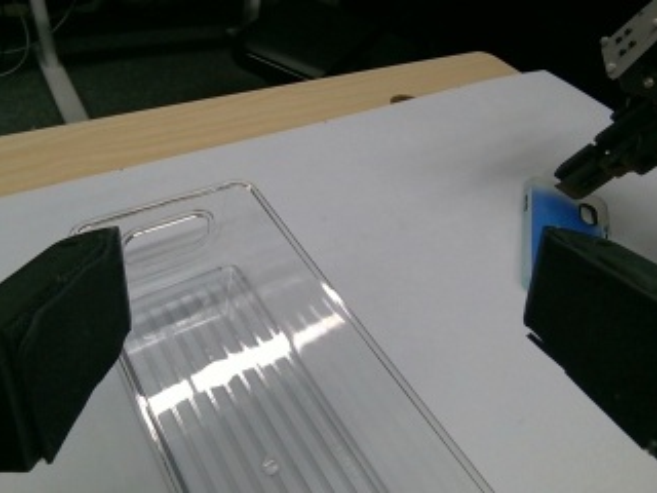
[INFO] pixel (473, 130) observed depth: 48.8 centimeters
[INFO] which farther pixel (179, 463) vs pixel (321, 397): pixel (321, 397)
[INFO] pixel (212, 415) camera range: 23.2 centimeters
